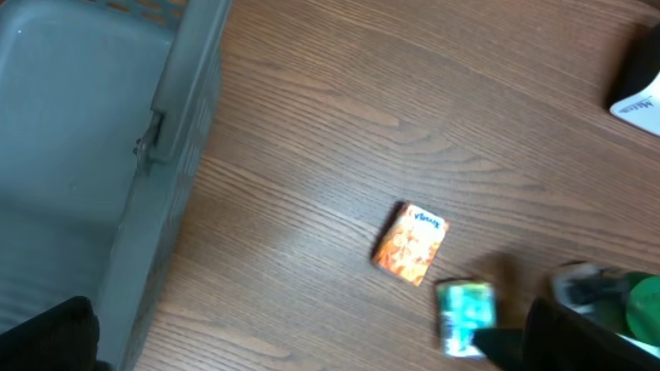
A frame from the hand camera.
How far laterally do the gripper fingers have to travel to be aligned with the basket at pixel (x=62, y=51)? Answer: left by 9.4 in
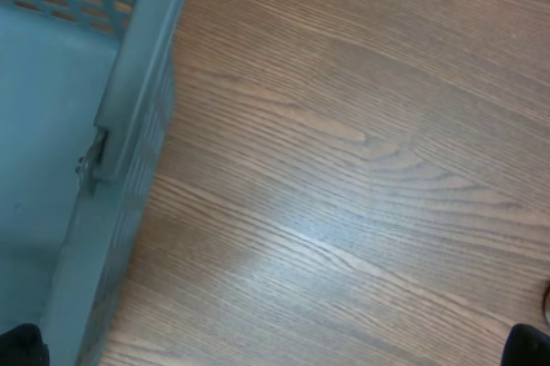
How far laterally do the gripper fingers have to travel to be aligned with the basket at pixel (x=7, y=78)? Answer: left by 9.5 in
